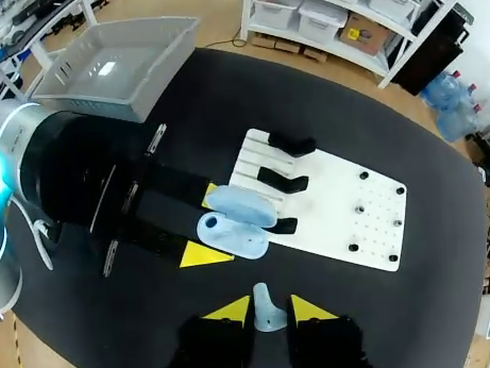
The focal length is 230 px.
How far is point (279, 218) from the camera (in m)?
0.29
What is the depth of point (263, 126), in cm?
34.5
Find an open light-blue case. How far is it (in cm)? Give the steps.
Location: (233, 224)
Edges: (227, 251), (247, 190)
Span in pixels = √((247 − 227)² + (251 − 190)²) = 64 px
Actual span ≈ 4.3 cm
Distance = focal length × actual span ÷ span in pixels = 230 × 4.3 ÷ 64 = 15.5 cm
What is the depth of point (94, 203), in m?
0.13
